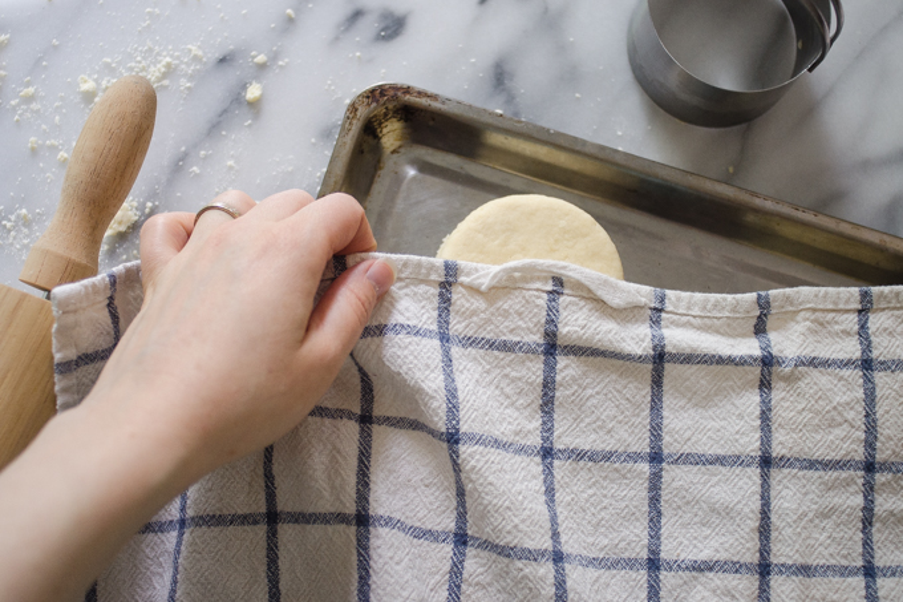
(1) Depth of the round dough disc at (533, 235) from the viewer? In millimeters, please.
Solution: 293 mm
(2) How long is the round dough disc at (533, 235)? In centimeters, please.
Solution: 7.3 cm
